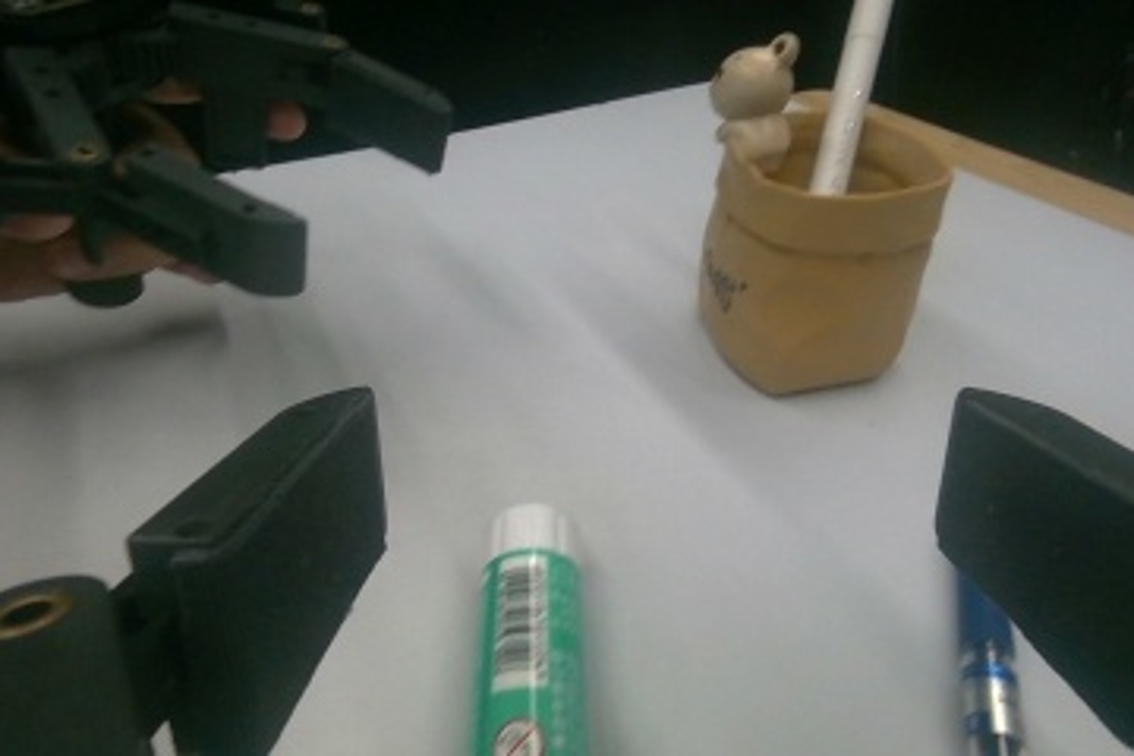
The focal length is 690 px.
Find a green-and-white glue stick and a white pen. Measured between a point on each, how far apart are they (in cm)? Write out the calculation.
Green-and-white glue stick: at (530, 669), depth ~ 14.1 cm
White pen: at (855, 45), depth ~ 23.7 cm
Difference across the image ~ 20.5 cm
Depth difference = 23.7 - 14.1 = 9.6 cm
Total distance = sqrt(difference across the image**2 + depth difference**2) = sqrt(20.5**2 + 9.6**2) = 22.6 cm
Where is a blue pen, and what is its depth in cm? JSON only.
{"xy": [990, 691], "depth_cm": 15.1}
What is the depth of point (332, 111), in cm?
21.5
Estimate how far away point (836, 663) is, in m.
0.167
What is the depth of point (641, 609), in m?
0.180
